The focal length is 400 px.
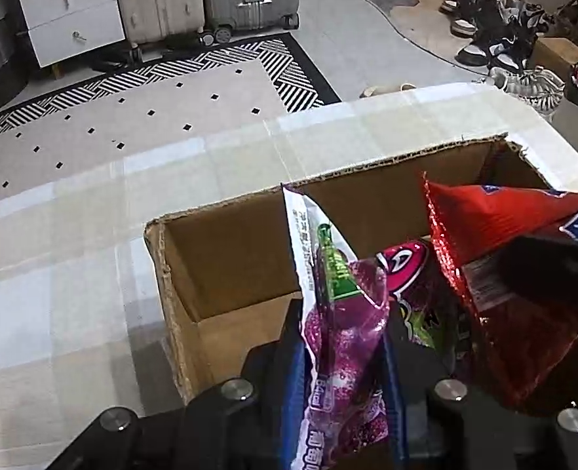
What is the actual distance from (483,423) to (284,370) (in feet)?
0.14

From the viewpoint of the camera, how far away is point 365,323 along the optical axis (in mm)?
108

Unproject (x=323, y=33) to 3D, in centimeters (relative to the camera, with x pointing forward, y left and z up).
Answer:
(156.6, -12.3, 85.5)

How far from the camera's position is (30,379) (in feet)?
0.80

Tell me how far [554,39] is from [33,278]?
1.90 m

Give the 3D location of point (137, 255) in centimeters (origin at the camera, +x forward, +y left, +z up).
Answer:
(30.5, 12.0, -1.7)

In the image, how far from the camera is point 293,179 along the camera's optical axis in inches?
13.62

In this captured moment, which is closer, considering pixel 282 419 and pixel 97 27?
pixel 282 419

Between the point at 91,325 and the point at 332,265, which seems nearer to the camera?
the point at 332,265

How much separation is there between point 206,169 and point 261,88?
41.01 inches

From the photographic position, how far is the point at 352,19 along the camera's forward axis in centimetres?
165.5

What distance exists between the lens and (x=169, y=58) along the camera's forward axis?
1.47m

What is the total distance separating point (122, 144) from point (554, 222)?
4.098 ft

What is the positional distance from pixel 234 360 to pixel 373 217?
12.2 cm

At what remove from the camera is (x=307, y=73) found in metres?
1.35

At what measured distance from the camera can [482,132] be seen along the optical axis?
38.1cm

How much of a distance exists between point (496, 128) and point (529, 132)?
1.73 inches

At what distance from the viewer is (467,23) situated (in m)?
1.63

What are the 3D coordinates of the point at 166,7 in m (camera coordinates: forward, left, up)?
(1.316, 0.502, 0.843)

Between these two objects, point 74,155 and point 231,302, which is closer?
point 231,302

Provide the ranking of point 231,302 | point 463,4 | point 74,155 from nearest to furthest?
point 231,302 → point 74,155 → point 463,4

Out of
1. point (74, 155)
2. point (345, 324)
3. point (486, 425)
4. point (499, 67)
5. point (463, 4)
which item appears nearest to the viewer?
point (486, 425)

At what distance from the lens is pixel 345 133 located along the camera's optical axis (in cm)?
38.1
